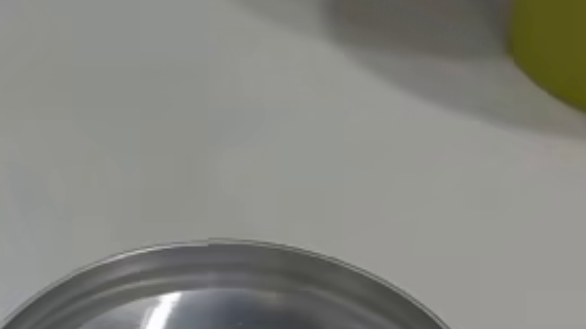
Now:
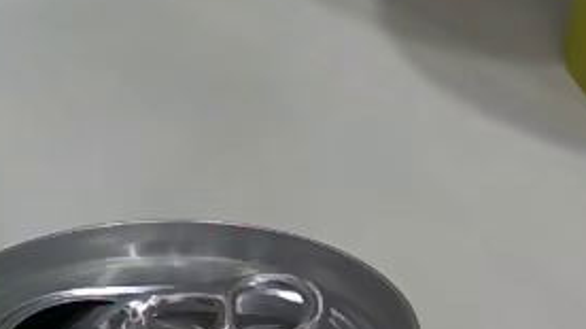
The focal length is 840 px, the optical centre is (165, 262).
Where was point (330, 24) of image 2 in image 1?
[279, 41]
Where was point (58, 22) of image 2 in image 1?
[6, 57]
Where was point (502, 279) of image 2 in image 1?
[486, 256]
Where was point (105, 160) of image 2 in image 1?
[66, 178]
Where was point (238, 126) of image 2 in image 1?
[200, 137]
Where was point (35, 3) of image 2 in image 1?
out of view
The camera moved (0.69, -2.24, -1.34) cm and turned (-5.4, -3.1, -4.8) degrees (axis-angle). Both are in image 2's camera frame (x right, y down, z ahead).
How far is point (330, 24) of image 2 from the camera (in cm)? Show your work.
Match in image 1: (279, 41)
Lens distortion: small
Without the rotation = (279, 41) rotated by (5.4, 3.1, 4.8) degrees = (352, -36)
Disparity in y = -36 − 24 = -60 px
Pixels from centre = -36 − 262 = -298 px
Depth = (focal length × move down − pixels from centre × move ahead) / disparity = (840 × (-2.24) − (-298) × (-1.34)) / (-60) = (-1881.6 − 399.32) / (-60) = -2280.92 / (-60) = 38.0 cm
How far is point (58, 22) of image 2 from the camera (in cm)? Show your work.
Match in image 1: (6, 57)
Lens distortion: small
Without the rotation = (6, 57) rotated by (5.4, 3.1, 4.8) degrees = (70, -38)
Disparity in y = -38 − 22 = -60 px
Pixels from centre = -38 − 262 = -300 px
Depth = (focal length × move down − pixels from centre × move ahead) / disparity = (840 × (-2.24) − (-300) × (-1.34)) / (-60) = (-1881.6 − 402) / (-60) = -2283.6 / (-60) = 38.1 cm
